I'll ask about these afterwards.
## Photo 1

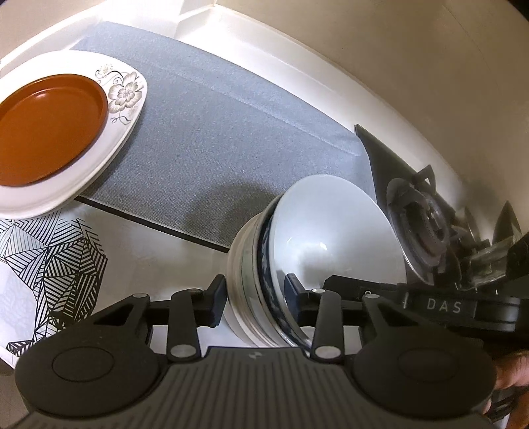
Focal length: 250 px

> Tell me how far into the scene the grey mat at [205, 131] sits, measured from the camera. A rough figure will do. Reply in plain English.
Maybe 256 mm.
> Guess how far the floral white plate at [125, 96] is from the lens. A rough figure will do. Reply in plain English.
Around 197 mm.
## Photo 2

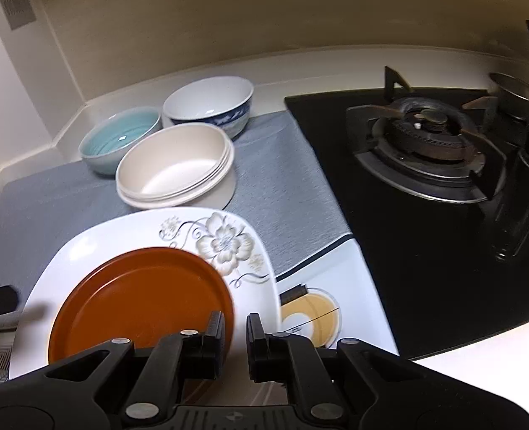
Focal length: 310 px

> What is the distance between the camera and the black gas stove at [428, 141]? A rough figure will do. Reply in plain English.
293 mm or so.
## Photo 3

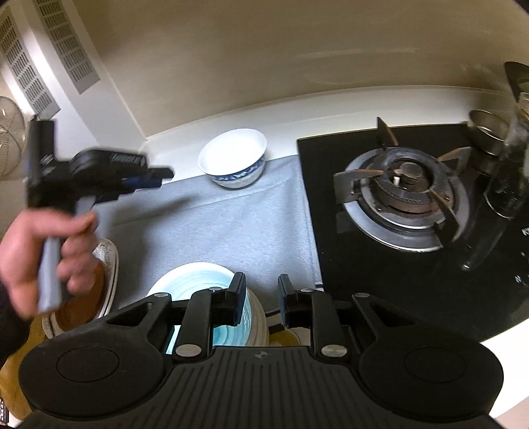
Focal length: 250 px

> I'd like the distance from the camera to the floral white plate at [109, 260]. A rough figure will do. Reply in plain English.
Maybe 360 mm.
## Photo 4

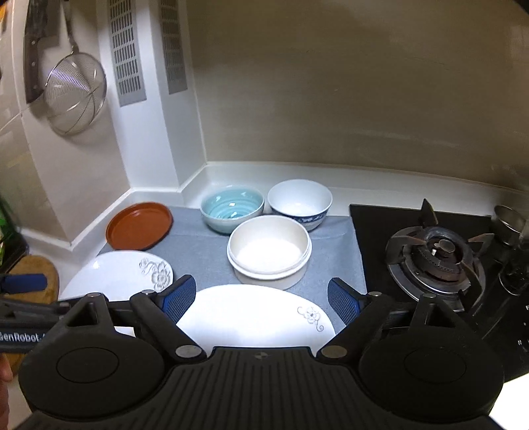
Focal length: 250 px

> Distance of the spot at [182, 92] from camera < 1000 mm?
yep
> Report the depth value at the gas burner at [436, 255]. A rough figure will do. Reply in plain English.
I'd say 333 mm.
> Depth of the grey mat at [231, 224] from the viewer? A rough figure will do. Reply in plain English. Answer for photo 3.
About 370 mm from the camera.
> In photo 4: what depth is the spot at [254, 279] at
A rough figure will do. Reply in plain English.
I'd say 334 mm.
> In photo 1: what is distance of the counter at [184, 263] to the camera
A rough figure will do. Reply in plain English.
The camera is 190 mm from the counter at [184, 263].
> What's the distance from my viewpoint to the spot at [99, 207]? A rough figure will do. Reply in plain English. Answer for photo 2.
The spot at [99, 207] sits about 346 mm away.
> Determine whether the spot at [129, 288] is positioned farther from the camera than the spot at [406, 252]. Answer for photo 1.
nope
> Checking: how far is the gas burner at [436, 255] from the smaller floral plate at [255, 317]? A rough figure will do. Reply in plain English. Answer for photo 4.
Best guess: 307 mm.
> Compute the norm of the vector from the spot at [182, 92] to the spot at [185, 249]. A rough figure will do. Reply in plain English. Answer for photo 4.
Roughly 350 mm in a straight line.
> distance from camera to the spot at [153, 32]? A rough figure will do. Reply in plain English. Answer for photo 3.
Around 354 mm.
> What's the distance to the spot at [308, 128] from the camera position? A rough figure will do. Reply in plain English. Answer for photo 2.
It's roughly 403 mm from the lens.
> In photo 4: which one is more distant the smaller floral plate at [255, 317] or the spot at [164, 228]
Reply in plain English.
The spot at [164, 228] is deeper.
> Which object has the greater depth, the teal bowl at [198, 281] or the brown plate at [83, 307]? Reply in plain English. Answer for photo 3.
the brown plate
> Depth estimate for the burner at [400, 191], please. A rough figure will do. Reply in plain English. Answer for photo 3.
The depth is 280 mm.
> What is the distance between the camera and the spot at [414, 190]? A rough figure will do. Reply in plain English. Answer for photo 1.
Roughly 300 mm from the viewpoint.
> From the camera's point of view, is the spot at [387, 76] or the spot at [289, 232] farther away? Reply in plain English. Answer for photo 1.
My answer is the spot at [387, 76].
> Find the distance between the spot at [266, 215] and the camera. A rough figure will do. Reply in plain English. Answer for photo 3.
362 mm.
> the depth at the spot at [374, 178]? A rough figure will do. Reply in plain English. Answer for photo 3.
Approximately 306 mm.
